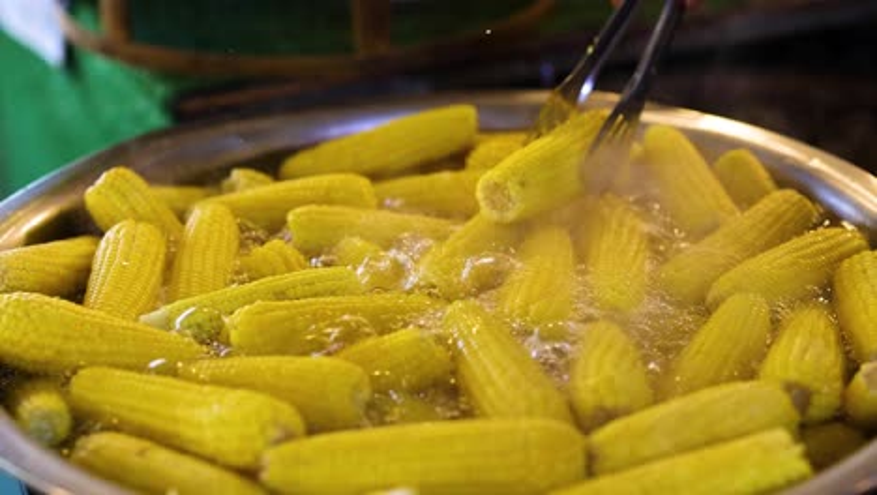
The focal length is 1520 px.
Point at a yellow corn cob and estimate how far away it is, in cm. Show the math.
Location: (186, 413)
Edge pixels: (70, 389), (300, 435)
Span in the image = √((300 - 70)² + (435 - 389)²) = 235 px
Real span ≈ 16.5 cm
Depth = focal length × real span / span in the image = 1520 × 16.5 / 235 = 106.7 cm
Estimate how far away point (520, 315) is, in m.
1.22
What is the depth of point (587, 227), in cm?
139.3
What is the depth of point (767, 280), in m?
1.26
